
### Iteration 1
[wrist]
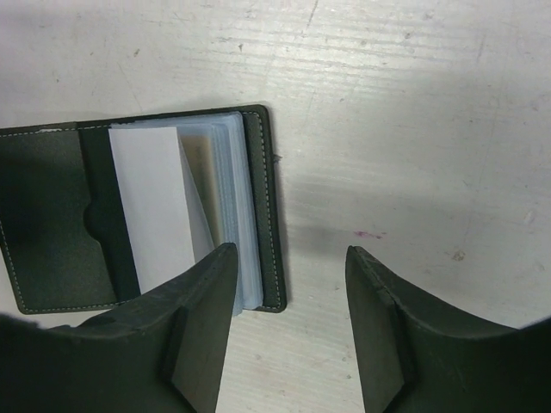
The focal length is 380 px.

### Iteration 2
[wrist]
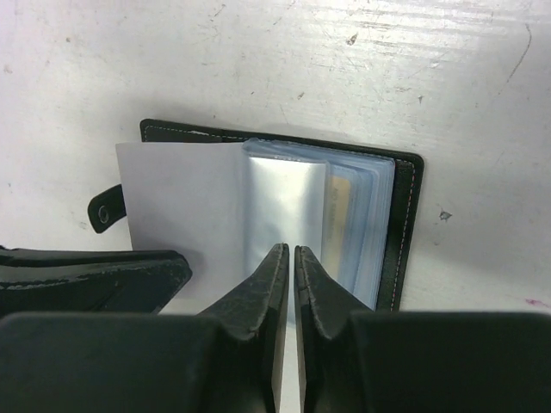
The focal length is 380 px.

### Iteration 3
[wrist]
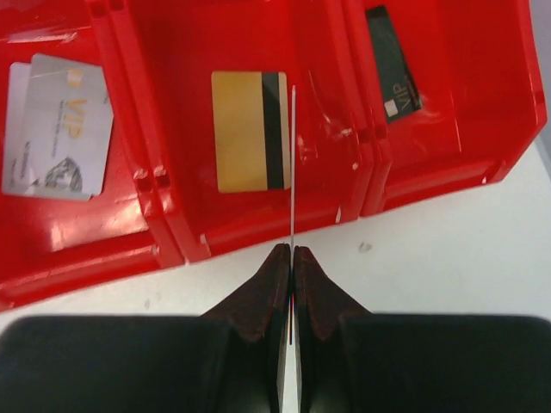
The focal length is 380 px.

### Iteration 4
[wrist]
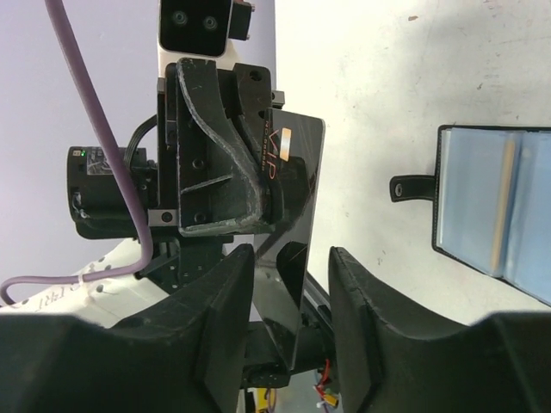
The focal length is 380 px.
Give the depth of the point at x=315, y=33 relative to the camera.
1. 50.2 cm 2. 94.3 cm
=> 1.
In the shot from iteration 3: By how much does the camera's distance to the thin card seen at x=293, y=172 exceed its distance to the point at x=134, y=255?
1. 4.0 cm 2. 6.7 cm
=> 1.
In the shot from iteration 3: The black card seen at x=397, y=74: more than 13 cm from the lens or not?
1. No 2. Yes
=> 2.
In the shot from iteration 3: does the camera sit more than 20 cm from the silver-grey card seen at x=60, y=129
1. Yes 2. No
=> 1.
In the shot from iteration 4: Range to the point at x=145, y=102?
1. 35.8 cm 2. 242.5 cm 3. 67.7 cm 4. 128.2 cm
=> 3.
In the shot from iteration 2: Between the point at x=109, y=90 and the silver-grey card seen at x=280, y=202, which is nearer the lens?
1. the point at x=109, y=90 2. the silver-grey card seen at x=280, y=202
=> 2.
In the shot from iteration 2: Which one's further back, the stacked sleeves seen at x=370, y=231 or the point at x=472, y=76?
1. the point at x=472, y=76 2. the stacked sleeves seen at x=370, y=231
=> 2.
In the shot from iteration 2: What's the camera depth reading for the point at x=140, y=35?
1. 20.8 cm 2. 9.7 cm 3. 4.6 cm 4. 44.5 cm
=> 1.
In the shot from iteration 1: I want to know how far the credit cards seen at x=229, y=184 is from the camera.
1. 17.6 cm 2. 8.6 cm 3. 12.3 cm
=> 1.
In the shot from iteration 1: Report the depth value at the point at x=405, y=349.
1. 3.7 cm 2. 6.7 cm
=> 2.
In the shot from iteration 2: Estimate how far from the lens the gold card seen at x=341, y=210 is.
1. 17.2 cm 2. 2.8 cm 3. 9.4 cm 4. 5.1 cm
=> 1.
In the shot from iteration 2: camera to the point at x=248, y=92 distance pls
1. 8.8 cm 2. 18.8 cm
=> 2.
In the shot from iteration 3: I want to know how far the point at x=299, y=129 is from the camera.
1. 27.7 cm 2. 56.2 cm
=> 1.
